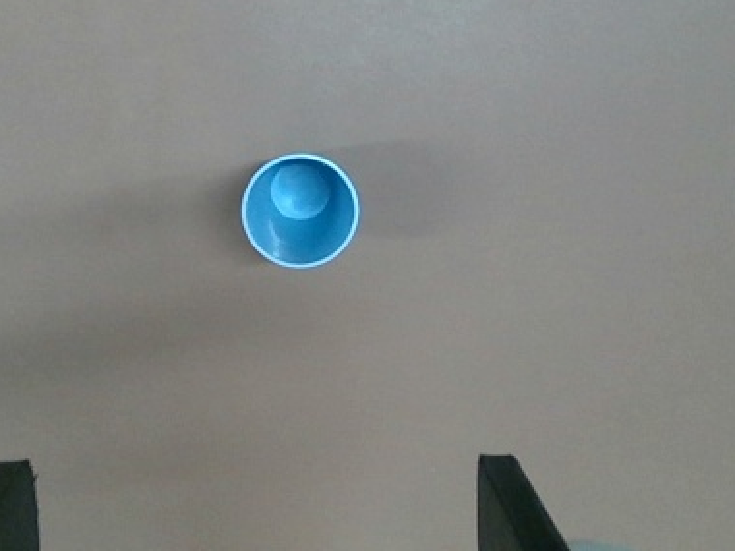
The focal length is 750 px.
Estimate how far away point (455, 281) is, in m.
0.62
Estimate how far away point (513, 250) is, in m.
0.61
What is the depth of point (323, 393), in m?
0.63
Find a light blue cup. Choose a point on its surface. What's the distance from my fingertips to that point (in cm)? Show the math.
Where the fingertips would meet: pixel (257, 470), depth ≈ 16.4 cm
Light blue cup: pixel (298, 203), depth ≈ 60.3 cm
Forward = object depth - fingertip depth = 60.3 - 16.4 = 43.9 cm
Right of the fingertips ≈ 0.5 cm
Down from the fingertips ≈ -5.5 cm
Straight-line distance = √(forward² + right² + down²) = √(43.9² + 0.5² + (-5.5)²) = 44.2 cm
